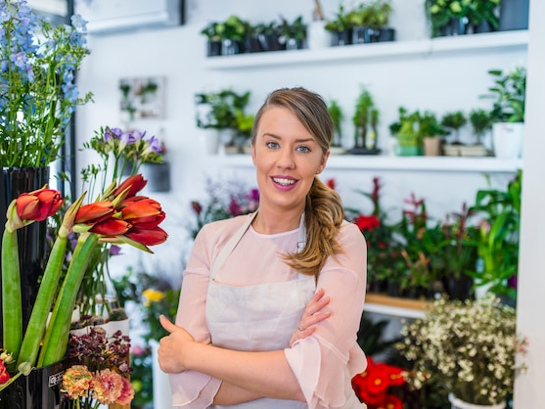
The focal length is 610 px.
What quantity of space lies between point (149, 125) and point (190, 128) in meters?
0.33

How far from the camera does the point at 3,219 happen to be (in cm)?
125

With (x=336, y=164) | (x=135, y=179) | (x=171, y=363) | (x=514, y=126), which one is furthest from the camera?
(x=336, y=164)

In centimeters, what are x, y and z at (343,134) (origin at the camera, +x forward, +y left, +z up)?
(339, -40, 39)

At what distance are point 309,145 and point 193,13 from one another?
268 cm

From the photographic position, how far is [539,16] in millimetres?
2128

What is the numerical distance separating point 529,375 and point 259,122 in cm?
147

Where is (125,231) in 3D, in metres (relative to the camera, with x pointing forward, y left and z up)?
(1.06, 0.25, -0.05)

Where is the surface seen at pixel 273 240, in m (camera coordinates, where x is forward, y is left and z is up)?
(1.56, 0.00, -0.09)

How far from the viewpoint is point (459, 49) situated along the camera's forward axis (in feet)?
9.30

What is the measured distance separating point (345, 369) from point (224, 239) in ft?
1.47

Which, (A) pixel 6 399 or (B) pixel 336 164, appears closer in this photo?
(A) pixel 6 399

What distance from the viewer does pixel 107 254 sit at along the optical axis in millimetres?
1441

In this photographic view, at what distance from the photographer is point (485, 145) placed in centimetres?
286

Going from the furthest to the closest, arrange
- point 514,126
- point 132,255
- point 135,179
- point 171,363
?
point 132,255 > point 514,126 > point 171,363 > point 135,179

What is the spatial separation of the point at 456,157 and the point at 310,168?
5.21 ft

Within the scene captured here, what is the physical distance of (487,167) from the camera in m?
2.74

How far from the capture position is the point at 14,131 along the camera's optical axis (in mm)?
1270

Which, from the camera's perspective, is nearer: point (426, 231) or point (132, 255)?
point (426, 231)

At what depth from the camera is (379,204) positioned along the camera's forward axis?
3.24 meters

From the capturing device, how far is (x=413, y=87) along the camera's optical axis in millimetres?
3165

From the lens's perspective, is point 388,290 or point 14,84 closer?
point 14,84

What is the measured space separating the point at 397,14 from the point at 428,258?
1272 mm
